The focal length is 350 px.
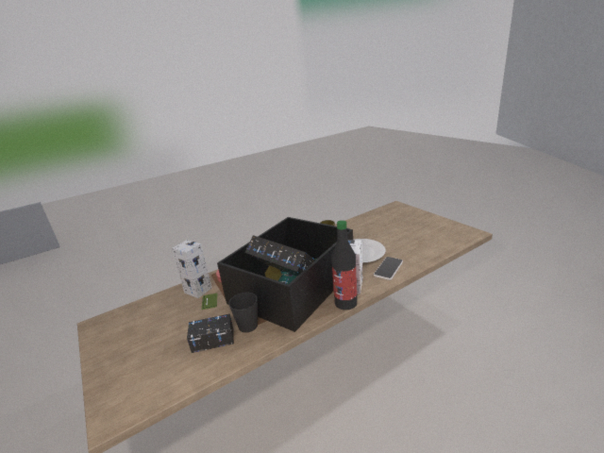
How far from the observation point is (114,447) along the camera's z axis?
1486 mm

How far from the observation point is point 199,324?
1.080 metres

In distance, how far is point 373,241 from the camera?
153.5 centimetres

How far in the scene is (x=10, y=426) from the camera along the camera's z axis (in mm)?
1631

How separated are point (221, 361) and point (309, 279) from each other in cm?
34.8

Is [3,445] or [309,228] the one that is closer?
[309,228]

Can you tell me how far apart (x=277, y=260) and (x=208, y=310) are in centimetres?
32.2

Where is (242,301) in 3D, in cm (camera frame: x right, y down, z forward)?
(-19.3, 24.1, 114.1)

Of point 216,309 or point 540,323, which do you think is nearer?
point 216,309

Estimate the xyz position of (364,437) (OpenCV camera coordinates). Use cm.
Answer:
(25.2, 84.6, 142.3)

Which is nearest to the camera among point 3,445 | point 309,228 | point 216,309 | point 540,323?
point 216,309

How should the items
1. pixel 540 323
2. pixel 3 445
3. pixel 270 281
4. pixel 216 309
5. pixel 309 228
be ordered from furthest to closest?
1. pixel 540 323
2. pixel 3 445
3. pixel 309 228
4. pixel 216 309
5. pixel 270 281

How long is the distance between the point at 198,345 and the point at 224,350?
7.6 cm

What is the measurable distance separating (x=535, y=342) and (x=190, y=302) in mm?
1676

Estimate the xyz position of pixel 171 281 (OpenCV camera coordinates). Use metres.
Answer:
(-0.963, 0.407, 2.613)

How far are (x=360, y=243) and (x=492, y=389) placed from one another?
3.195 feet

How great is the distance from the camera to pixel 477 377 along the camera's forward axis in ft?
5.332

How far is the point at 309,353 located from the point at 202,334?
946 millimetres

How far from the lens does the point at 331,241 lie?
1377 mm

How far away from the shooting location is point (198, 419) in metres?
1.568

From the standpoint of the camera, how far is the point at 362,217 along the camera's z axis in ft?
5.891

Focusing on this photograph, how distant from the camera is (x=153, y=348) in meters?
1.089

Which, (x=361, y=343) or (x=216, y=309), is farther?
(x=361, y=343)
